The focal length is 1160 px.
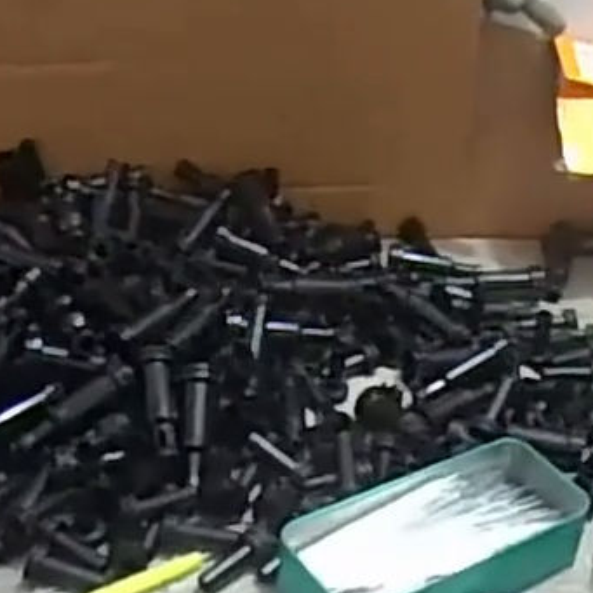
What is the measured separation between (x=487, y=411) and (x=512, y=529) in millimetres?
94

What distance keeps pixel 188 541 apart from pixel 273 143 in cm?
34.8

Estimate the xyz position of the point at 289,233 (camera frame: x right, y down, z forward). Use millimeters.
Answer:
(-5, -45, 828)

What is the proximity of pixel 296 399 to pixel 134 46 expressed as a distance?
0.28 m

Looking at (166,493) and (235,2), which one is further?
(235,2)

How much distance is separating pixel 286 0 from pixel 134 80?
122 millimetres

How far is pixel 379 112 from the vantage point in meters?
0.83

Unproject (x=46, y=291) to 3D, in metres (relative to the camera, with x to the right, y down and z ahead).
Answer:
(-0.149, -0.003, 0.698)

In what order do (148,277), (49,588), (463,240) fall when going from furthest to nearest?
(463,240)
(148,277)
(49,588)

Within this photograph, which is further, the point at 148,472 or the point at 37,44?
the point at 37,44

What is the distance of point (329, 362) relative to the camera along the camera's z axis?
27.85 inches

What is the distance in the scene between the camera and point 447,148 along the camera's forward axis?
0.84 metres

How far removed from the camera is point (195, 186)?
845mm

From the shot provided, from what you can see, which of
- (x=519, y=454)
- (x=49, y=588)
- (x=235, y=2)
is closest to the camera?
(x=49, y=588)

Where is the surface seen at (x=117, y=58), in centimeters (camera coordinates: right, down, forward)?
(-12.3, -16.3, 80.1)

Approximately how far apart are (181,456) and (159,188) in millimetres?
292

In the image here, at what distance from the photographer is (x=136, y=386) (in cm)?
61.3

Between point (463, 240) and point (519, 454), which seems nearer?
point (519, 454)

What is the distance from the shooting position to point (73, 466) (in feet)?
1.90

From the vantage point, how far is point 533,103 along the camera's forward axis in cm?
80.5

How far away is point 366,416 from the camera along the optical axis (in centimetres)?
66.5

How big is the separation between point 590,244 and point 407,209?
5.76 inches

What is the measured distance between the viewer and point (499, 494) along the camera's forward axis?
1.994 ft
